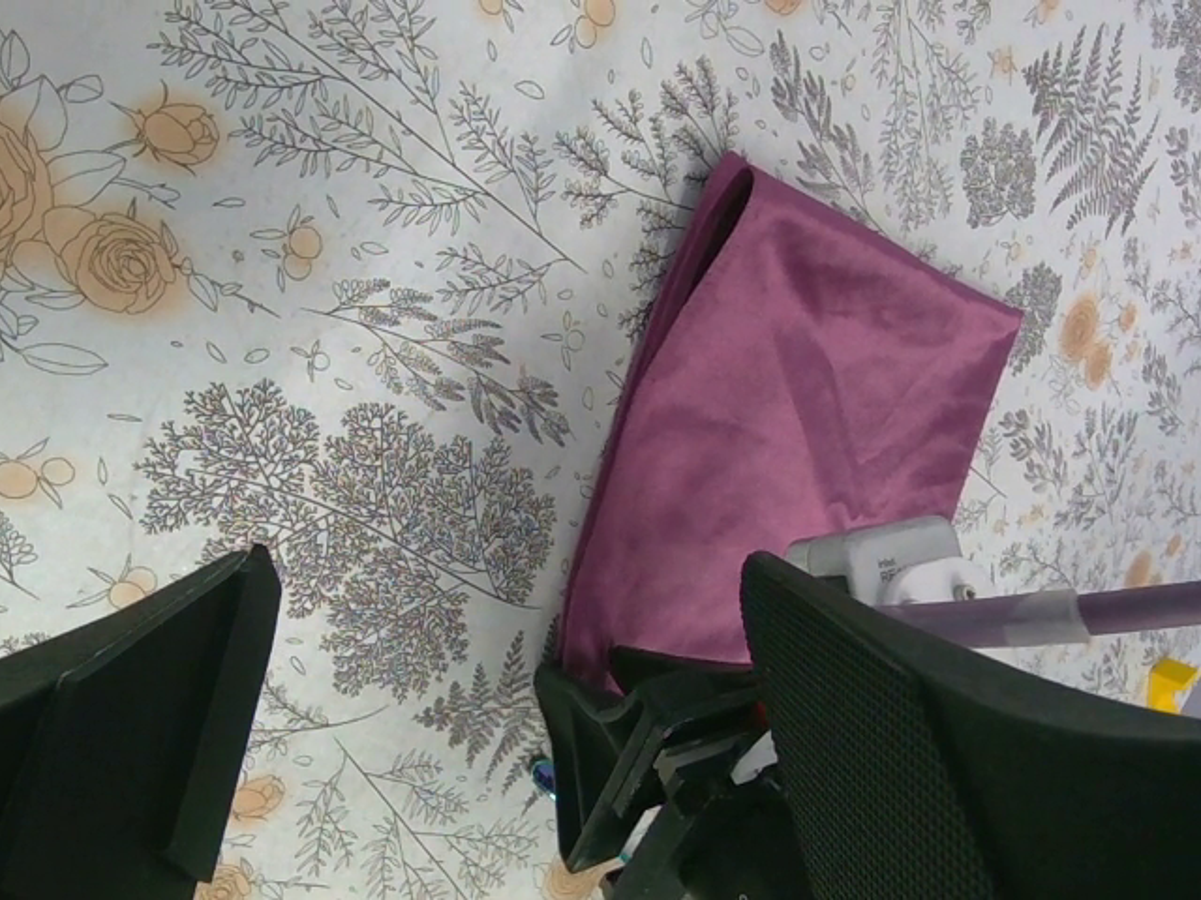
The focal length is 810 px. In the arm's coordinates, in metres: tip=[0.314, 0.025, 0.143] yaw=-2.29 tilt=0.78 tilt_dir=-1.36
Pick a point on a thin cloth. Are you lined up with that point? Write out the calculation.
Thin cloth: pixel (822, 355)
Spot straight below the gripper: (296, 421)
Offset right in the picture ≈ 0.239 m
Offset up in the picture ≈ 0.006 m
Picture right, in the arm's axes = (cos(yaw), sin(yaw)) = (cos(-2.29), sin(-2.29)) = (-0.659, -0.752)
Picture up, in the arm's axes = (-sin(yaw), cos(yaw)) = (0.752, -0.659)
Move = offset right × picture right + offset up × picture up = 0.239 × (-0.659, -0.752) + 0.006 × (0.752, -0.659) = (-0.153, -0.184) m
Target = tip + move = (0.314, 0.025) + (-0.153, -0.184) = (0.161, -0.159) m
Length of the move = √((-0.153)² + (-0.184)²) = 0.239 m
Lined up (within 0.02 m)? 0.239 ≥ 0.02, so no
